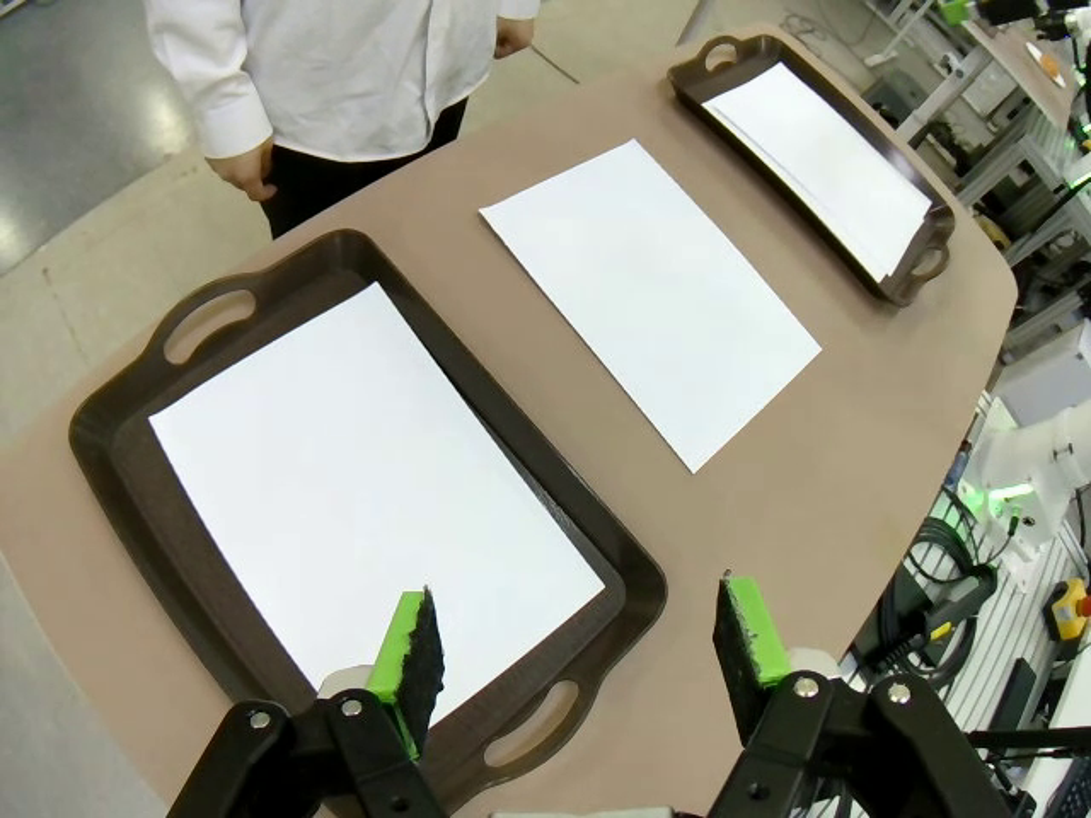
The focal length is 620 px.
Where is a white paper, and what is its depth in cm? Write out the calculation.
Position in the image: (684, 322)
Edges: (560, 174), (758, 411)
Span in the image = √((758 − 560)² + (411 − 174)²) = 309 px
Physical span ≈ 29.2 cm
Distance = focal length × physical span ÷ span in the image = 620 × 29.2 ÷ 309 = 58.6 cm
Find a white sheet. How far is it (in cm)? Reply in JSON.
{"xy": [873, 208], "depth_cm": 68.1}
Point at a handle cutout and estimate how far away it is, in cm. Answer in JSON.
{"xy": [232, 307], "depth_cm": 43.9}
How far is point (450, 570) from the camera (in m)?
0.420
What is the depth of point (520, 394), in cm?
48.3
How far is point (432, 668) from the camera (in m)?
0.130
